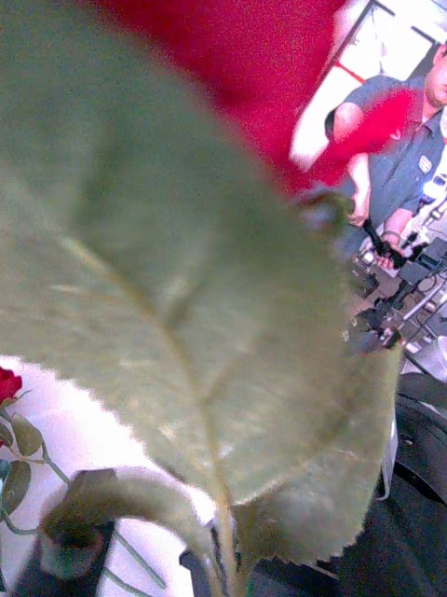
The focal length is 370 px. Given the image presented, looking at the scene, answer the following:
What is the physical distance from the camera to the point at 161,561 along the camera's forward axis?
42.7 centimetres

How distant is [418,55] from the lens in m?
4.139

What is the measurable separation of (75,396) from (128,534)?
19.4cm

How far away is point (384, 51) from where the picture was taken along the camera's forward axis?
14.077 ft

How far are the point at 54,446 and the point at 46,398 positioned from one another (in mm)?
70

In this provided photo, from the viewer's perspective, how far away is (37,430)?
0.461 m

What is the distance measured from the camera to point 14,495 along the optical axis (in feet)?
1.302

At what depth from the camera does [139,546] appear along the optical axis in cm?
42.6

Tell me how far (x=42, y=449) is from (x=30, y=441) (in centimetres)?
1.7

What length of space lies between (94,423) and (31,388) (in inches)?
3.89

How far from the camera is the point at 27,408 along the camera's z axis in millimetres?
475

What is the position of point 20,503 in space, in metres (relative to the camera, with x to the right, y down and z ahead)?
(-0.219, 0.224, 0.395)

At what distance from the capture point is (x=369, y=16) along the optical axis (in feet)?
14.222

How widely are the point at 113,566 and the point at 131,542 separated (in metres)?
0.032

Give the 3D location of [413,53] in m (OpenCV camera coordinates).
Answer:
(2.216, -2.824, 4.159)

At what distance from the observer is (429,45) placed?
4.085 m

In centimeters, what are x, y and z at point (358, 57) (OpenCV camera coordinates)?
(167.6, -294.4, 440.5)
